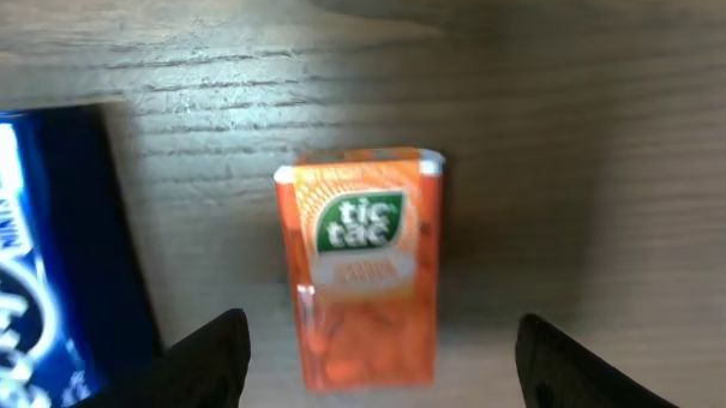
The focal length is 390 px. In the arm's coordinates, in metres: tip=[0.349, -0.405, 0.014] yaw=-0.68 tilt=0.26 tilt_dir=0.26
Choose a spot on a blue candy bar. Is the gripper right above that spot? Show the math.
Blue candy bar: at (48, 264)
Spot straight below the gripper: (374, 330)
Gap right in the picture ≈ -0.075 m
Gap up in the picture ≈ 0.021 m
Picture right, in the arm's axes = (cos(yaw), sin(yaw)) = (cos(-0.68), sin(-0.68)) = (0.778, -0.629)
Picture up, in the arm's axes = (-sin(yaw), cos(yaw)) = (0.629, 0.778)
Move = gap right × picture right + gap up × picture up = -0.075 × (0.778, -0.629) + 0.021 × (0.629, 0.778) = (-0.045, 0.064) m
Target = tip + move = (0.349, -0.405) + (-0.045, 0.064) = (0.304, -0.341) m
Distance to move = √((-0.045)² + 0.064²) = 0.078 m
Lined up (within 0.02 m)? 0.078 ≥ 0.02, so no
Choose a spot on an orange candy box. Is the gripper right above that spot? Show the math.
Orange candy box: at (363, 264)
Spot straight below the gripper: (374, 330)
Gap right in the picture ≈ -0.002 m
Gap up in the picture ≈ 0.019 m
Picture right, in the arm's axes = (cos(yaw), sin(yaw)) = (cos(-0.68), sin(-0.68)) = (0.778, -0.629)
Picture up, in the arm's axes = (-sin(yaw), cos(yaw)) = (0.629, 0.778)
Move = gap right × picture right + gap up × picture up = -0.002 × (0.778, -0.629) + 0.019 × (0.629, 0.778) = (0.010, 0.016) m
Target = tip + move = (0.349, -0.405) + (0.010, 0.016) = (0.359, -0.389) m
Distance to move = √(0.010² + 0.016²) = 0.019 m
Lined up (within 0.02 m)? 0.019 < 0.02, so yes
